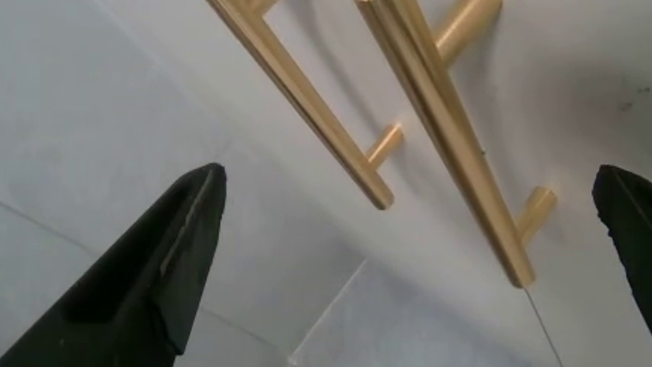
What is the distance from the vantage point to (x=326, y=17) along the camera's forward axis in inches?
8.49

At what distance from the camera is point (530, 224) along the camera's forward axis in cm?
19.3

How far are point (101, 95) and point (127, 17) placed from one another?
0.09 metres

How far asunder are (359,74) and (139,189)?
0.45 m

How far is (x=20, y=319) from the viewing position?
593mm

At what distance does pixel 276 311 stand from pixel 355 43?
0.68 metres

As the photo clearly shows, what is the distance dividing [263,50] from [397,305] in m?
0.71

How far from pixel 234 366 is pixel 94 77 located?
49.3 cm

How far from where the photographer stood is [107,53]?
0.55m

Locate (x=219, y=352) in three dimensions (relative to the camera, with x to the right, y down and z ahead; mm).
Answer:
(-164, 265, 788)

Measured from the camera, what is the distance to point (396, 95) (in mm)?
234

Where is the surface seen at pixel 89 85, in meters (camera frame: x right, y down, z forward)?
(-0.249, -0.104, 0.551)

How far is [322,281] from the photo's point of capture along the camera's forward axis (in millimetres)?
878

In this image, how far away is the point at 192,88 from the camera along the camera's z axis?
603 mm

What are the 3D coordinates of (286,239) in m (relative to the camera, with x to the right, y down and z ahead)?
(-0.061, 0.089, 0.796)

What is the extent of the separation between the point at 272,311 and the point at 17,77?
49.7 centimetres

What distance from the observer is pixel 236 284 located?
30.10 inches

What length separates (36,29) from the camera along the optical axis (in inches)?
19.97
